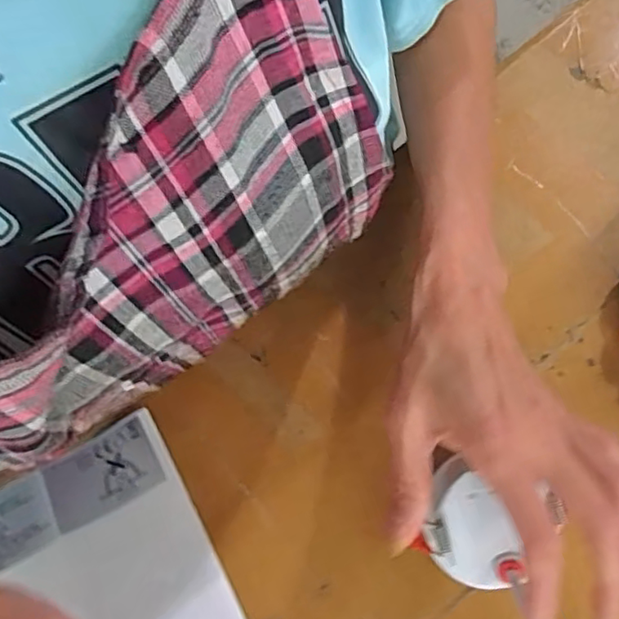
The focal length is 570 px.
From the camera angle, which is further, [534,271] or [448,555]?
[534,271]

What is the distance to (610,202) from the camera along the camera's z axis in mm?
343

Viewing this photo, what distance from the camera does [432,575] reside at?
282 millimetres

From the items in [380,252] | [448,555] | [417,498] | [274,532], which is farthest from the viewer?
[380,252]

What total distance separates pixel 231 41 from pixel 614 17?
35.6cm

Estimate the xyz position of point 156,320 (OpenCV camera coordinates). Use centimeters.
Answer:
(-5.5, 0.5, 23.5)

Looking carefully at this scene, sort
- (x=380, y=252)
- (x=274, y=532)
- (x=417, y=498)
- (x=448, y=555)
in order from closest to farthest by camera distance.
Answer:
(x=417, y=498)
(x=448, y=555)
(x=274, y=532)
(x=380, y=252)

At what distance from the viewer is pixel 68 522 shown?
32.6cm

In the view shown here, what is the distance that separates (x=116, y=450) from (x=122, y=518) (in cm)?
3.7

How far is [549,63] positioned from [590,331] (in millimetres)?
206

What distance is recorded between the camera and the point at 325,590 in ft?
0.959

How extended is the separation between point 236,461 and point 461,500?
0.130 m

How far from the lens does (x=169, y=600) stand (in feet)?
0.986

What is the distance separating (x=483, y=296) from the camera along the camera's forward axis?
26.3 cm

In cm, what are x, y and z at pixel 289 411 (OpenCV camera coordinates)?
(-0.7, 5.9, 32.8)

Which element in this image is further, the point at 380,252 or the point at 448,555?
the point at 380,252

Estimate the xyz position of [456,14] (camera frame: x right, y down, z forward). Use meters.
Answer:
(0.087, -0.168, 0.321)

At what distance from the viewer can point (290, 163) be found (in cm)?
21.0

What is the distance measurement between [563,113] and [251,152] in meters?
0.277

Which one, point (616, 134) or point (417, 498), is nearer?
point (417, 498)

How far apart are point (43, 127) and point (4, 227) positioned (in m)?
0.035

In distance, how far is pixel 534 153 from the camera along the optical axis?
369 millimetres

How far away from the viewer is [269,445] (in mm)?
327
